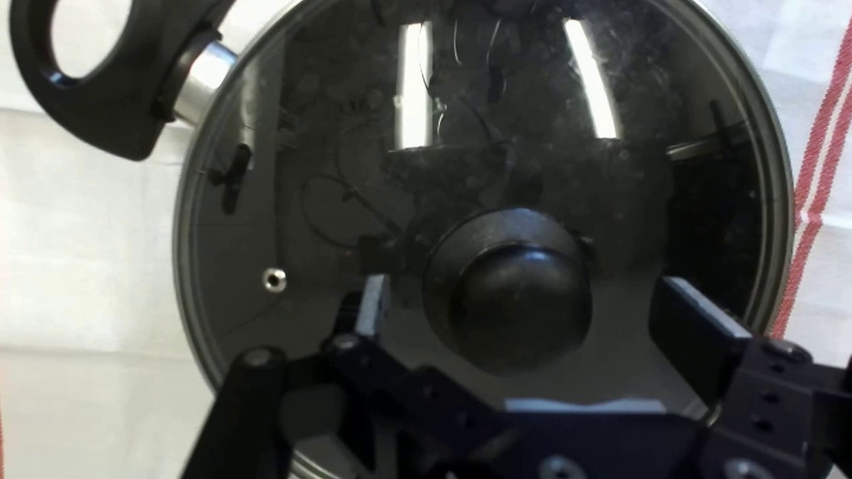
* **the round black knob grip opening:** 4.3 centimeters
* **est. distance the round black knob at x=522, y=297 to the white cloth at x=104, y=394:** 33.3 centimeters
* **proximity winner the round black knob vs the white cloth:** the round black knob
